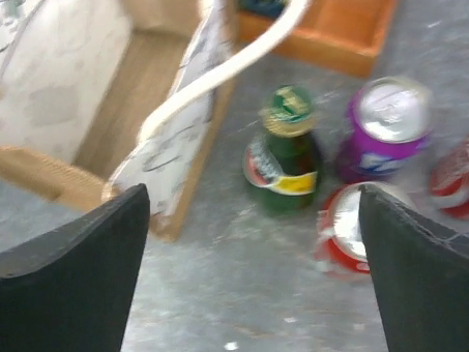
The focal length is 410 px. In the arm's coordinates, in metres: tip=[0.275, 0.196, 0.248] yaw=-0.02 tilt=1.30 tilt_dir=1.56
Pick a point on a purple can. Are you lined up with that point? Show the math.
Purple can: at (389, 109)
Spot straight below the gripper: (266, 274)
Error right in the image ≈ 0.094 m
Error up in the image ≈ 0.102 m
Image right, in the arm's axes = (cos(yaw), sin(yaw)) = (cos(-0.02), sin(-0.02)) = (1.000, -0.020)
Image up, in the arm's axes = (-sin(yaw), cos(yaw)) = (0.020, 1.000)
Move = error right × image right + error up × image up = 0.094 × (1.000, -0.020) + 0.102 × (0.020, 1.000) = (0.096, 0.100) m
New position = tip + move = (0.275, 0.196) + (0.096, 0.100) = (0.371, 0.296) m
Length of the move = √(0.096² + 0.100²) = 0.139 m
Lined up (within 0.02 m)? 0.139 ≥ 0.02, so no
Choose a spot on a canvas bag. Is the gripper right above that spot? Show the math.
Canvas bag: at (109, 29)
Spot straight below the gripper: (266, 274)
Error right in the image ≈ -0.150 m
Error up in the image ≈ 0.225 m
Image right, in the arm's axes = (cos(yaw), sin(yaw)) = (cos(-0.02), sin(-0.02)) = (1.000, -0.020)
Image up, in the arm's axes = (-sin(yaw), cos(yaw)) = (0.020, 1.000)
Move = error right × image right + error up × image up = -0.150 × (1.000, -0.020) + 0.225 × (0.020, 1.000) = (-0.145, 0.228) m
New position = tip + move = (0.275, 0.196) + (-0.145, 0.228) = (0.130, 0.424) m
Length of the move = √((-0.145)² + 0.228²) = 0.270 m
Lined up (within 0.02 m)? 0.270 ≥ 0.02, so no
